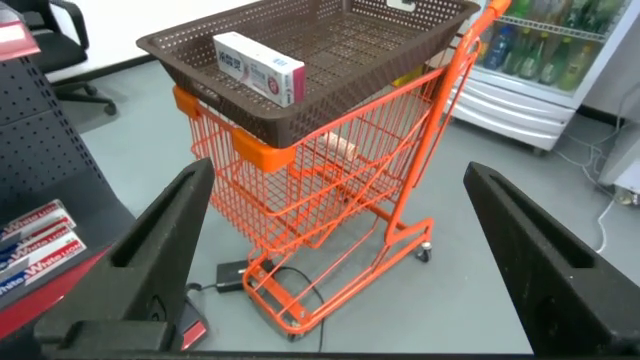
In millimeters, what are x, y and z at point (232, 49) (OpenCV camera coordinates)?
(-130, -202, 499)

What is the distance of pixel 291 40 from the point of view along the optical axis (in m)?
0.645

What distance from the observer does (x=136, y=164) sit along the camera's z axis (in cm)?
165.9

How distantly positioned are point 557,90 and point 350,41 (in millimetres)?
1309

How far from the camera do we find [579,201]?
149.9 centimetres

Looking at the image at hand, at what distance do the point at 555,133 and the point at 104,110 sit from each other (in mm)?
2416

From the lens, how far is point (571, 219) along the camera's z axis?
1.422m

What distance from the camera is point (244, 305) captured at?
108.0 centimetres

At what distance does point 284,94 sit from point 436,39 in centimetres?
27.0

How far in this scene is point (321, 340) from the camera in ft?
3.388

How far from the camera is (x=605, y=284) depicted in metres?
0.073

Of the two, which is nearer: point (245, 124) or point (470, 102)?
point (245, 124)

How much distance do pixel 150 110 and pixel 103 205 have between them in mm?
1454

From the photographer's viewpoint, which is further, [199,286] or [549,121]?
[549,121]

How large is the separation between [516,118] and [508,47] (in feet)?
1.095

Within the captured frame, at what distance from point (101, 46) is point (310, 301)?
90.06 inches

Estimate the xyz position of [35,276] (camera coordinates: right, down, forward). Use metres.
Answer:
(-0.522, 0.173, 0.608)

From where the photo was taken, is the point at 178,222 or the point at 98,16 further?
the point at 98,16

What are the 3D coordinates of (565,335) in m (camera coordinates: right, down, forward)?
(0.056, 0.035, 0.075)

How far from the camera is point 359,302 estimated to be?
1118 millimetres

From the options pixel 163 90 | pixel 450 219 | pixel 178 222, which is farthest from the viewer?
pixel 163 90

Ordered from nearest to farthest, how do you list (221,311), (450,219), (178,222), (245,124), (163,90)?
(178,222)
(245,124)
(221,311)
(450,219)
(163,90)

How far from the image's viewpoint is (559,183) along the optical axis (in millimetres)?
1577
